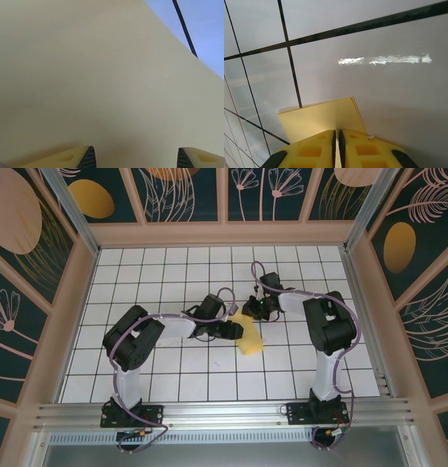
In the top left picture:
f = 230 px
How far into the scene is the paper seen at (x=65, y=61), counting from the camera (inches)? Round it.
4

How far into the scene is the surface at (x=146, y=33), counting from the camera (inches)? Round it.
5

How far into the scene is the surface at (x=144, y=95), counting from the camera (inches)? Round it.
5

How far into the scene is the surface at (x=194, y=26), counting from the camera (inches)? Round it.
6

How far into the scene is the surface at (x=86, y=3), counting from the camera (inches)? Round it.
4

